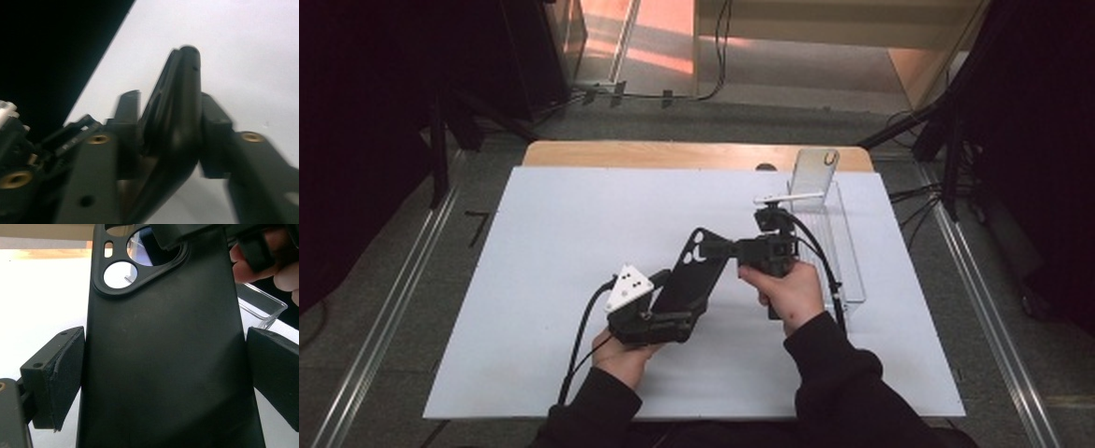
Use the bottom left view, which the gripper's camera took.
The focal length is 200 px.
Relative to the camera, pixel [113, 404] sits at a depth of 3.4 in.
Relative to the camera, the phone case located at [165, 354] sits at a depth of 3.6 in.
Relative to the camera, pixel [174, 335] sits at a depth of 3.7 in.
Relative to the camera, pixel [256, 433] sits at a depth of 3.2 in.
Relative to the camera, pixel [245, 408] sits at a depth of 3.3 in.
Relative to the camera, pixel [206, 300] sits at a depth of 3.9 in.
